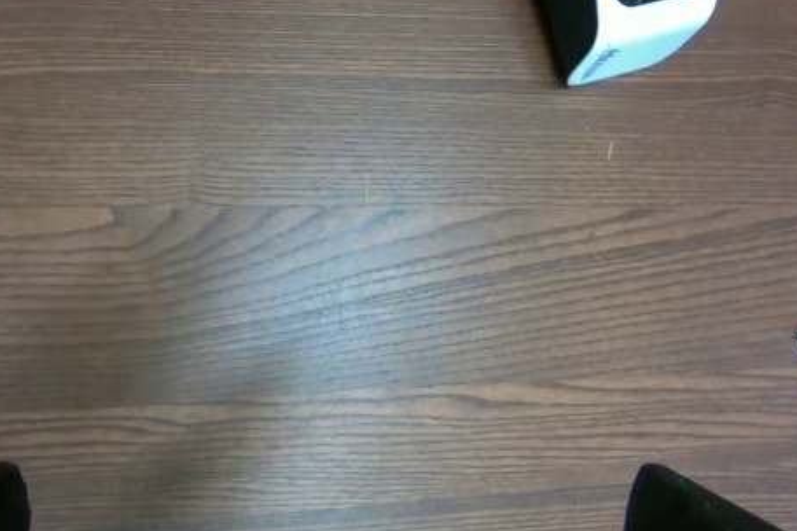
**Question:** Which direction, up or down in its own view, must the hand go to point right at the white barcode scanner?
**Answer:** Up.

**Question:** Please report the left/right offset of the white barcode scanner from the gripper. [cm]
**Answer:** Right: 18.6 centimetres.

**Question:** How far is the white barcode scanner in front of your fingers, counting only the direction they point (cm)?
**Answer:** 31.6 centimetres.

